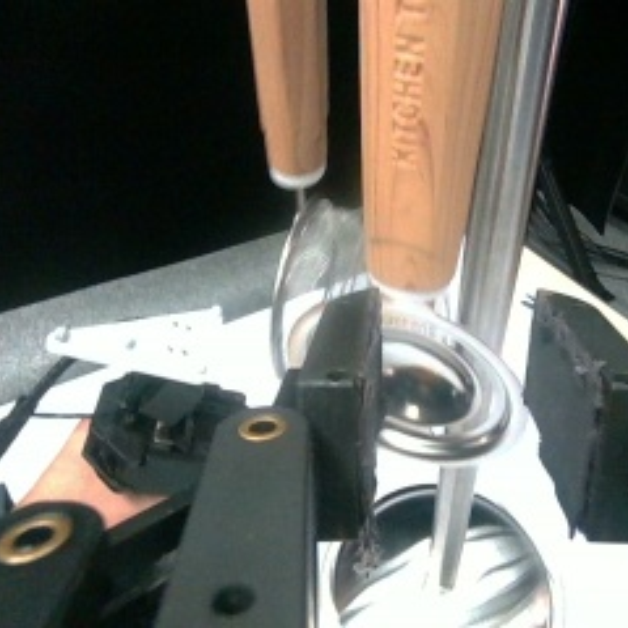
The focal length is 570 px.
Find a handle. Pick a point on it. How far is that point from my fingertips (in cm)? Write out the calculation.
Where the fingertips would meet: pixel (444, 346), depth ≈ 11.2 cm
Handle: pixel (302, 150), depth ≈ 14.1 cm
Forward = object depth - fingertip depth = 14.1 - 11.2 = 2.9 cm
Right of the fingertips ≈ -3.3 cm
Down from the fingertips ≈ -4.7 cm
Total distance = sqrt(forward^2 + right^2 + down^2) = sqrt(2.9^2 + (-3.3)^2 + (-4.7)^2) = 6.4 cm
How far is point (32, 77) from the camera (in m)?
1.081
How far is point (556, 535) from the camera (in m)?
0.375
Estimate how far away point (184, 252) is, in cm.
146.5
